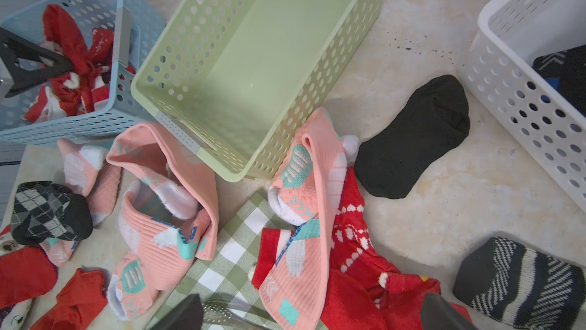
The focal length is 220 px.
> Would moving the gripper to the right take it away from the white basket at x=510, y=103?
Nope
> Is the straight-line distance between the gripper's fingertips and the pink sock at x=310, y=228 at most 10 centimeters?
Nope
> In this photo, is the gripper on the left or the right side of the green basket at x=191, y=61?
right
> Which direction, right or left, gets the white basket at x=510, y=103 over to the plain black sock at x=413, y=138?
left
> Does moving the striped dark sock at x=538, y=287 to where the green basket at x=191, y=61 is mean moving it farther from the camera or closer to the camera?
farther
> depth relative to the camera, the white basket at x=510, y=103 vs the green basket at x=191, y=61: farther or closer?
closer
